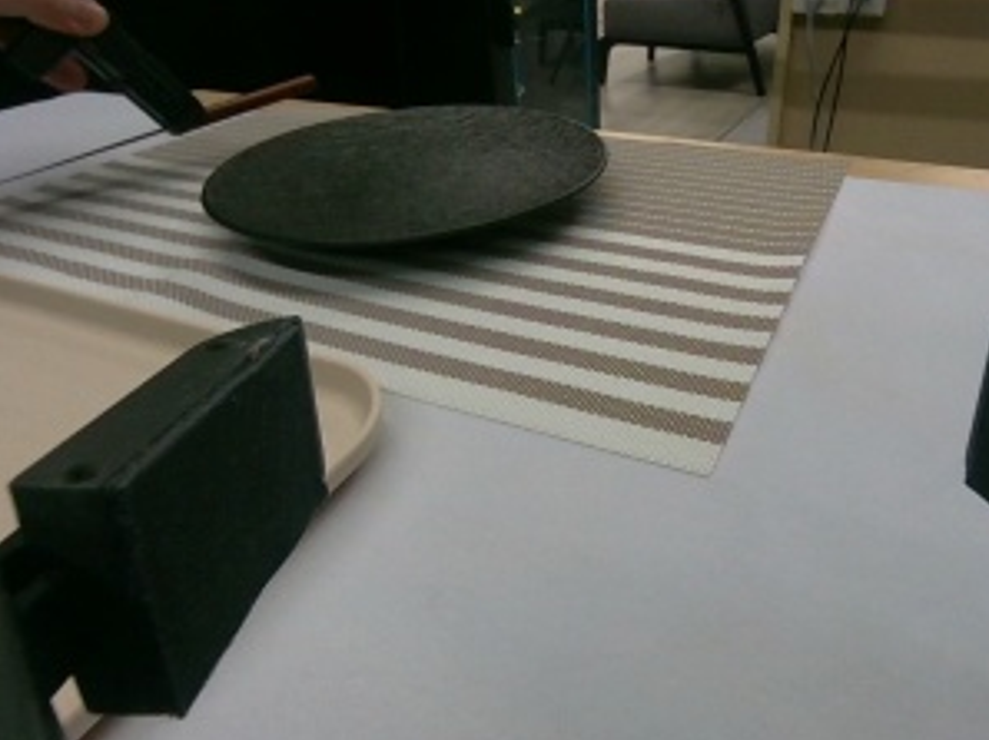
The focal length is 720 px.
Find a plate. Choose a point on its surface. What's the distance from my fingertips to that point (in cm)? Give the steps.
Where the fingertips would meet: at (650, 403), depth ≈ 11.2 cm
Plate: at (403, 170), depth ≈ 41.0 cm
Forward = object depth − fingertip depth = 41.0 − 11.2 = 29.8 cm
Right of the fingertips ≈ -11.7 cm
Down from the fingertips ≈ -11.5 cm
Distance = √(forward² + right² + down²) = √(29.8² + (-11.7)² + (-11.5)²) = 34.0 cm
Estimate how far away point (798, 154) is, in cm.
44.3
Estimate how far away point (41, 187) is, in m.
0.44
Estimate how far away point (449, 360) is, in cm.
26.7
